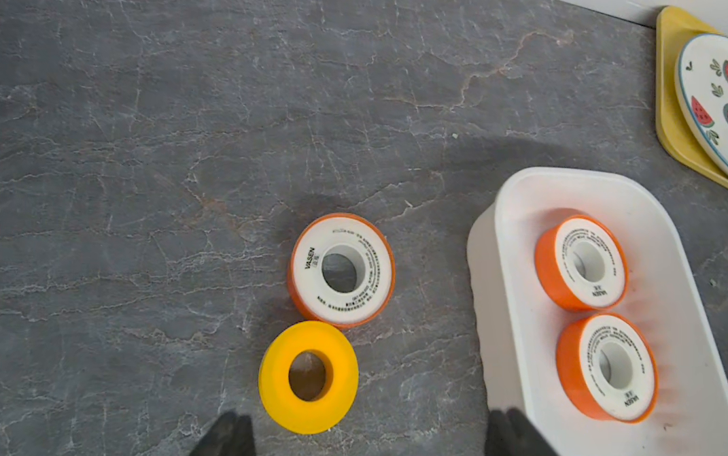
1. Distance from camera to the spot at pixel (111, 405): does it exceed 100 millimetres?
yes
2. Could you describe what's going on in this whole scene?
Two round spools, one orange and white and one plain yellow, lie on a dark grey surface. To the right, a white container holds two more orange and white spools. Part of a yellow tray with a decorated white plate shows in the top right corner.
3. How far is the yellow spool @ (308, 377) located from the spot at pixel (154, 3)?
Looks like 289 millimetres.
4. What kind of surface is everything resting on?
Everything rests on a dark grey, stone-look surface with pale veins.
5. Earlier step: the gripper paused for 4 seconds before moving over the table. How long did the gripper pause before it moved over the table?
It paused for 4 seconds.
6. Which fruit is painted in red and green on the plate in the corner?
Watermelon
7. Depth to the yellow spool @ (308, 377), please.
Close to 304 millimetres.
